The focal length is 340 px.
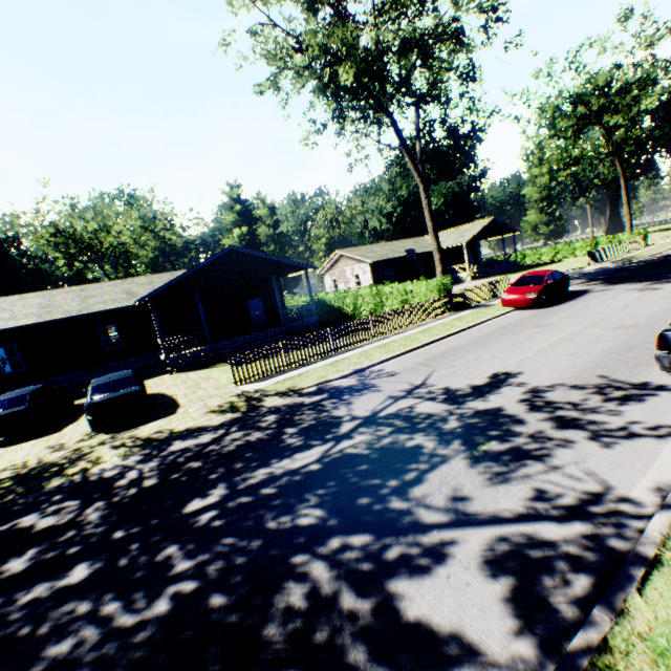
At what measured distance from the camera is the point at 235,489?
6.43 m

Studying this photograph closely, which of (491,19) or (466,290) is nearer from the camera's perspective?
(491,19)

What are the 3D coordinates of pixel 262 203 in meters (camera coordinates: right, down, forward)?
(-15.42, -27.85, 71.00)

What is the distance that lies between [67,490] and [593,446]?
35.7 feet

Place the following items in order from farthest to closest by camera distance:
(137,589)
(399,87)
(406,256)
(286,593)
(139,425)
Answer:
(406,256)
(399,87)
(139,425)
(137,589)
(286,593)

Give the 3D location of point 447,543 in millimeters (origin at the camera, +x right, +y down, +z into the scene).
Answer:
(1421, 2648, 4270)

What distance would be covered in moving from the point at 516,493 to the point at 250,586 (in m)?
3.86

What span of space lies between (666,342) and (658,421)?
2.05 m

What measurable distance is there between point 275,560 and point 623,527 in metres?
4.35

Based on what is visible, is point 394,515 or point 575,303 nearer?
point 394,515

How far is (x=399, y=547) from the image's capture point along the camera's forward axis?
435cm

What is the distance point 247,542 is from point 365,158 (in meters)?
30.8

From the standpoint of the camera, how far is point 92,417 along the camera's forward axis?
11070mm

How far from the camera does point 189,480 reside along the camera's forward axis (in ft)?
23.2

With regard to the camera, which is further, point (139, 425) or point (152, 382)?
point (152, 382)

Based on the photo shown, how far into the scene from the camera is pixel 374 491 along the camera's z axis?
5.55m

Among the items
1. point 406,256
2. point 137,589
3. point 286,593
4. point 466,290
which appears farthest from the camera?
point 406,256

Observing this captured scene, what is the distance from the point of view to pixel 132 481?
7547 millimetres

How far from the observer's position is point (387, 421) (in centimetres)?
793

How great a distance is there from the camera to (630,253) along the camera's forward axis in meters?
33.1

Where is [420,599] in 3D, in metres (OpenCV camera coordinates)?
(0.93, 2.86, 3.64)

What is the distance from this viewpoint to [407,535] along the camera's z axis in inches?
178

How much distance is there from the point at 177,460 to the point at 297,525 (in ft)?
14.5
